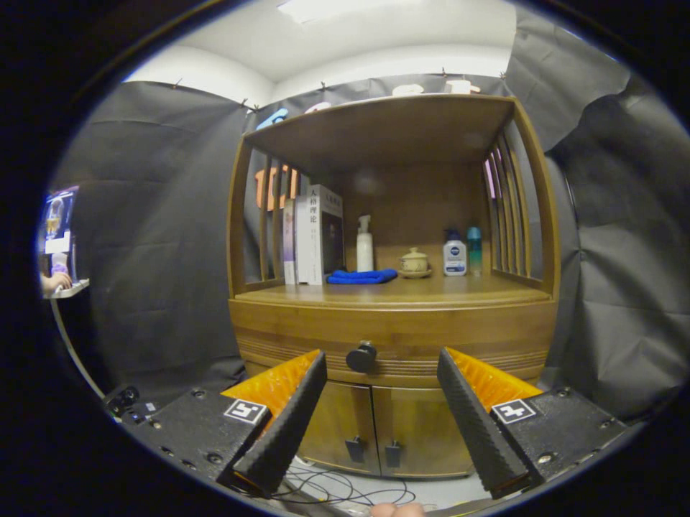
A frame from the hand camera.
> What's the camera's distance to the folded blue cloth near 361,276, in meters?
0.535
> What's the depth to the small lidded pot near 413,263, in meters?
0.557
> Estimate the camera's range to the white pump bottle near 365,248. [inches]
25.0
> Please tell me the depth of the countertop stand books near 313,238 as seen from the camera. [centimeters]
55.4
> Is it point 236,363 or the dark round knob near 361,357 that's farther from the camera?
point 236,363
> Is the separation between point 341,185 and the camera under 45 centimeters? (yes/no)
no
